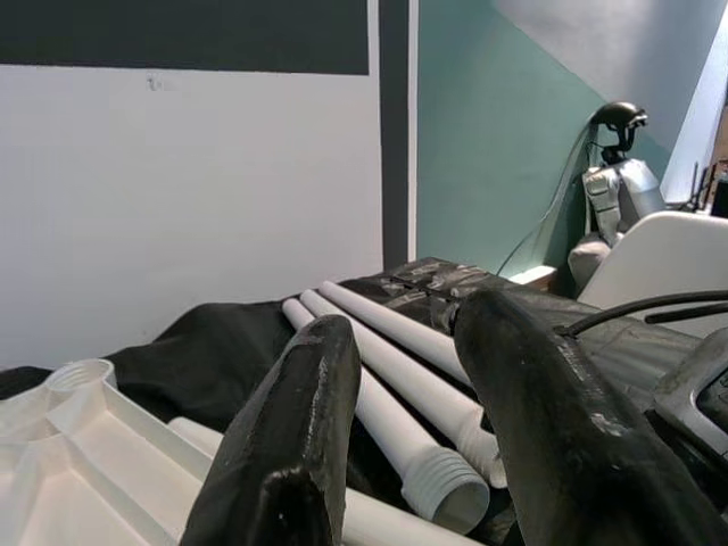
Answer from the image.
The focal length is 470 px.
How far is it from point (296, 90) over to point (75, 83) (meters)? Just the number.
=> 0.261
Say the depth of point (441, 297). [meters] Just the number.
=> 0.629
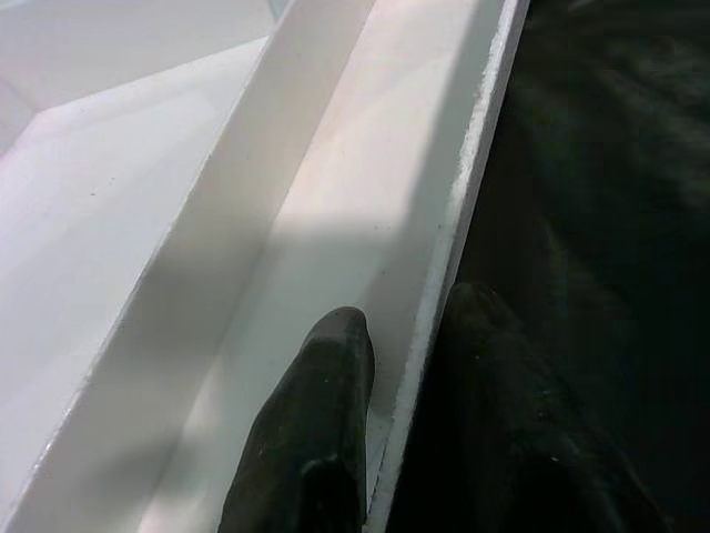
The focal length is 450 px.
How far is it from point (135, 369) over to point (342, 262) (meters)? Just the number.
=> 0.061
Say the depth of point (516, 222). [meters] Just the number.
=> 0.119
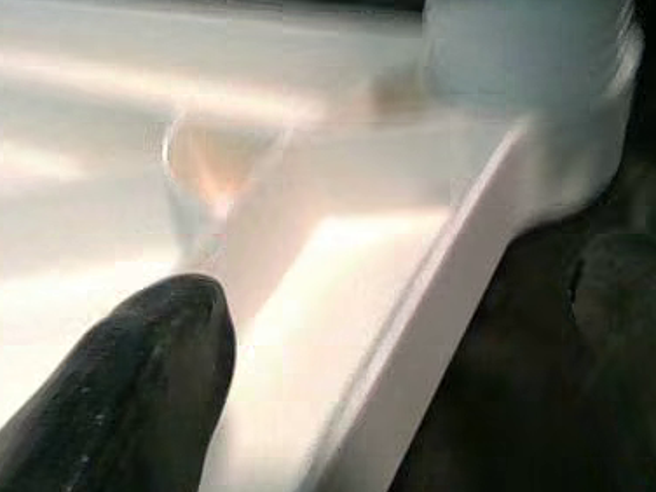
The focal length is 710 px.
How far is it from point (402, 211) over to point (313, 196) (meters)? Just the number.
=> 0.025
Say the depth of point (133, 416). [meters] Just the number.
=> 0.069
